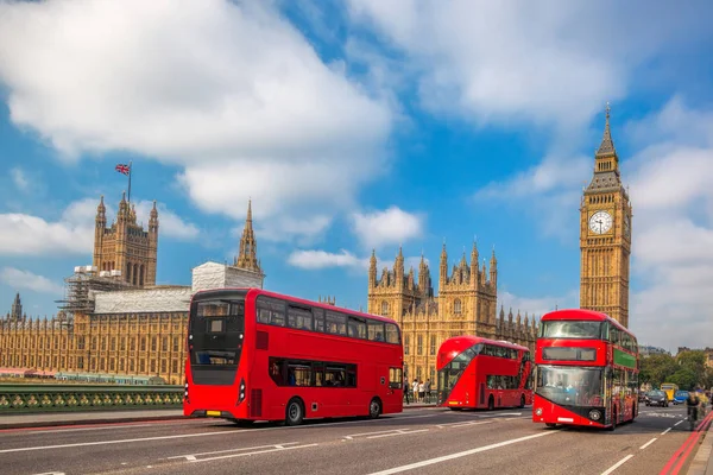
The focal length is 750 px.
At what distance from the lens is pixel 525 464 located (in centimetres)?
1523

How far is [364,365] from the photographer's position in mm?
27156

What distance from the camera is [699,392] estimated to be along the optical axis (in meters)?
31.4

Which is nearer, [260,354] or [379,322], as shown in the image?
[260,354]

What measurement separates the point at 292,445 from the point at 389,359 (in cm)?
1236

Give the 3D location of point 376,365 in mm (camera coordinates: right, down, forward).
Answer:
(730, 4756, 28016)

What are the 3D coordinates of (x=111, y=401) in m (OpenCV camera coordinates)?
(-8.77, 5.88, 26.91)

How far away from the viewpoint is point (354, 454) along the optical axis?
15.7 m

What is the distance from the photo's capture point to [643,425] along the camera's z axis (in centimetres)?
2991

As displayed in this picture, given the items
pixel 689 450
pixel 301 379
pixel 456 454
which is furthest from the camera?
pixel 301 379

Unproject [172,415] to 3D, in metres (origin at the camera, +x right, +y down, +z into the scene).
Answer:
(-6.46, 6.25, 26.48)

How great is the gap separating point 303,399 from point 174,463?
35.1 feet

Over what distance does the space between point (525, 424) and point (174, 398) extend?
1380 cm

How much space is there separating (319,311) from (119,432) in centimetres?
759

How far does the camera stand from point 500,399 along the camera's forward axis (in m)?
39.5

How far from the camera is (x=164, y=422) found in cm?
2422

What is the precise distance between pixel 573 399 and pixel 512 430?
2.17 meters

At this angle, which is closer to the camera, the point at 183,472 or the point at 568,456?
the point at 183,472

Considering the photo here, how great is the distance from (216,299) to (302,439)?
542 cm

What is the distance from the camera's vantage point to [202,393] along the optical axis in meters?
21.8

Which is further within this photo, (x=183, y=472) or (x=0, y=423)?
(x=0, y=423)

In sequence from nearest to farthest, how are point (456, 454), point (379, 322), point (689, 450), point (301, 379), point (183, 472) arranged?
point (183, 472), point (456, 454), point (689, 450), point (301, 379), point (379, 322)

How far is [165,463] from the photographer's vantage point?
524 inches
